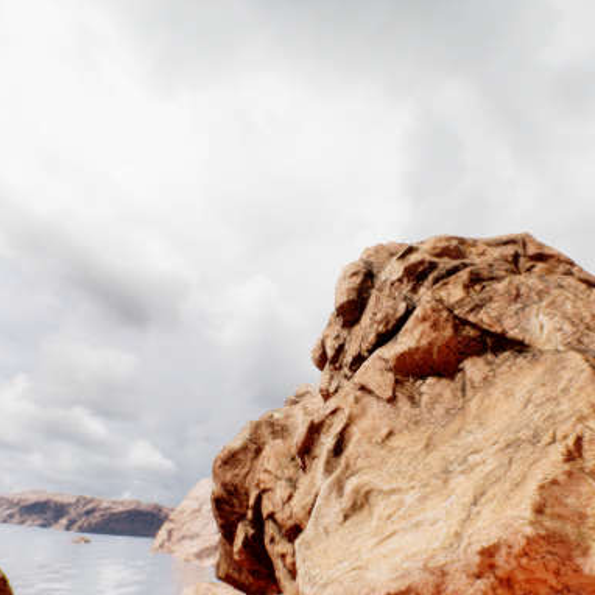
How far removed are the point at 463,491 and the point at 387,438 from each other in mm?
4977

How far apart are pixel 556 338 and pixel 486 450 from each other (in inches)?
306

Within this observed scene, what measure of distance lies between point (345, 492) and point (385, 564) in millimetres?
4156

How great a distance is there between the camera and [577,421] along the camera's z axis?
53.9 feet

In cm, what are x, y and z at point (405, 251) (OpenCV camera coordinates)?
(635, -241, 2873)

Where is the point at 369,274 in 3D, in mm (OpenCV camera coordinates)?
(4422, -1107, 29533)

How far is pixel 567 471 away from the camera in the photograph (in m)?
14.8

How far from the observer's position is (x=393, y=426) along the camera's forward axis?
68.8 ft

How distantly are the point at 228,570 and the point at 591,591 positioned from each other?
3460 cm

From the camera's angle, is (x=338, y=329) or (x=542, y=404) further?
(x=338, y=329)

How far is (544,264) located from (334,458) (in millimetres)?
21072

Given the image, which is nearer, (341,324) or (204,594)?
(341,324)

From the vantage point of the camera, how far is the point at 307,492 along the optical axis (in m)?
20.6

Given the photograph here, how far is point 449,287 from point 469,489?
38.8 feet

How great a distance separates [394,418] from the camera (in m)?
21.3

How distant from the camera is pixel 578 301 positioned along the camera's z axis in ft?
79.5

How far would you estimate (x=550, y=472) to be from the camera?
14650 millimetres

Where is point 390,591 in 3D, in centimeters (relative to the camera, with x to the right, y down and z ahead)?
(274, 866, 1334)

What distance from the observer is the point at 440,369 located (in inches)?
906

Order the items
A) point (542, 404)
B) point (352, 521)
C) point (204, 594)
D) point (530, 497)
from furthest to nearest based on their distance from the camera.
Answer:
1. point (204, 594)
2. point (542, 404)
3. point (352, 521)
4. point (530, 497)

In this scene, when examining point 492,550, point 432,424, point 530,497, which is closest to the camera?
point 492,550

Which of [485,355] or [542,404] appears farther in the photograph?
[485,355]

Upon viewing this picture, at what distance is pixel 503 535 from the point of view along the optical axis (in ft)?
42.6
